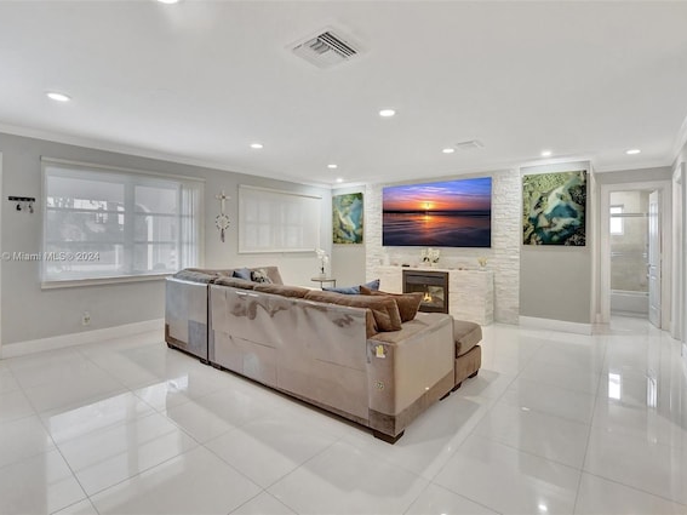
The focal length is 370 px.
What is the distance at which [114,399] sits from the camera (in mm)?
2976

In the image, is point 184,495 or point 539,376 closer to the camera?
point 184,495

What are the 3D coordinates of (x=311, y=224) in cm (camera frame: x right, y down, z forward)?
(-67, -68, 773)

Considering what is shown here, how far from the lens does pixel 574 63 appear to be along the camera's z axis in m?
2.52

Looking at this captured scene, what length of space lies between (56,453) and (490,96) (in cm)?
398

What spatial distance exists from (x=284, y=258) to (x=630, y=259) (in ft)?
22.0

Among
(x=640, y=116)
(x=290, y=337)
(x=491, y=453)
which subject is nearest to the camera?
(x=491, y=453)

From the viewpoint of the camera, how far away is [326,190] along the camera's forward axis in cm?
807

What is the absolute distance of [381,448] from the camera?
2331 mm

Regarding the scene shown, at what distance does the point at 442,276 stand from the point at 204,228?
12.8 feet

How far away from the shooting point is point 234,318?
11.3 feet

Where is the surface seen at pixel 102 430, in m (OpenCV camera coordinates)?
(-1.66, 1.19, 2.49)

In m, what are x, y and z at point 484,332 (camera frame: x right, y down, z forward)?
(2.01, 1.08, 5.40)

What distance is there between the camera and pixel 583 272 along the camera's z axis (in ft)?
17.5

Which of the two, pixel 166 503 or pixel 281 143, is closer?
pixel 166 503

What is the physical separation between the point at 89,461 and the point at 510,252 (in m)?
5.73

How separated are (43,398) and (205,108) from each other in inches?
111

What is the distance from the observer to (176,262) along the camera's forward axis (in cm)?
543

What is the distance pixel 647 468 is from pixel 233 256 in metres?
5.51

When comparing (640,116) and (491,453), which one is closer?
(491,453)

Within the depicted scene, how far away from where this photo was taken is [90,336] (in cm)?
452

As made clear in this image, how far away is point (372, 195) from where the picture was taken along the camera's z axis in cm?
753

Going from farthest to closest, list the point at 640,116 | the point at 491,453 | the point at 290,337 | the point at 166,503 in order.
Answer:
the point at 640,116
the point at 290,337
the point at 491,453
the point at 166,503
